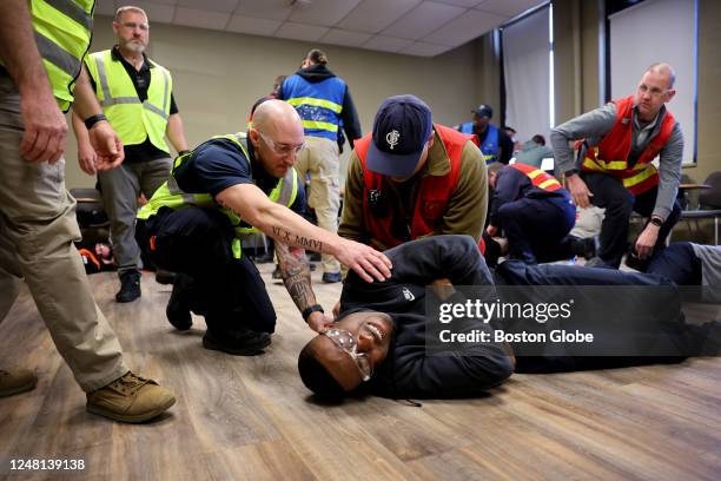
- Check: the eyeglasses at [351, 350] nearer than 1 meter to camera?
- No.
- How far does the brown work boot at [130, 400] lie from the point of view of this shot?
- About 1.77 meters.
- does the grey trousers at [127, 204] sit closer to the lens than the black sneaker at [238, 343] does
- No.
- Estimate the camera's range to the man wearing navy baseball cap at [412, 179].
- About 2.33 meters.
